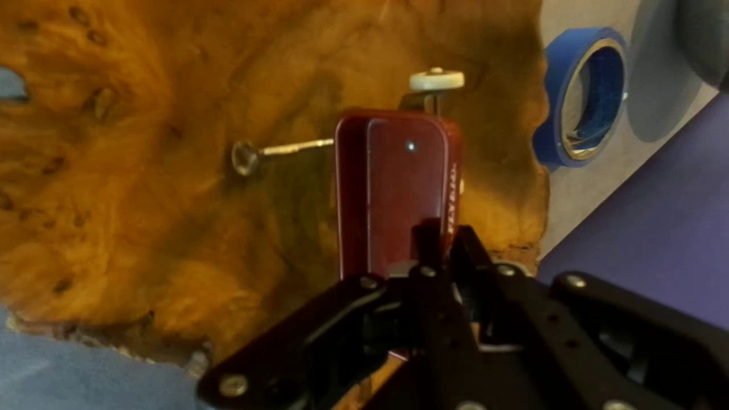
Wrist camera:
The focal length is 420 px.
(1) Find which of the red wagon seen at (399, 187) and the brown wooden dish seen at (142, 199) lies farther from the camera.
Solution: red wagon
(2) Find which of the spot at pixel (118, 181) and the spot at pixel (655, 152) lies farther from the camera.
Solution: spot at pixel (655, 152)
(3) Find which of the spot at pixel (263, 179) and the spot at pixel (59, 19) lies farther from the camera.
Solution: spot at pixel (263, 179)
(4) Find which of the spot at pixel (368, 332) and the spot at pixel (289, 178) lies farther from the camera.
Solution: spot at pixel (289, 178)
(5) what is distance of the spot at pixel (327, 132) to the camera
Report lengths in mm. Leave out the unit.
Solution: 187
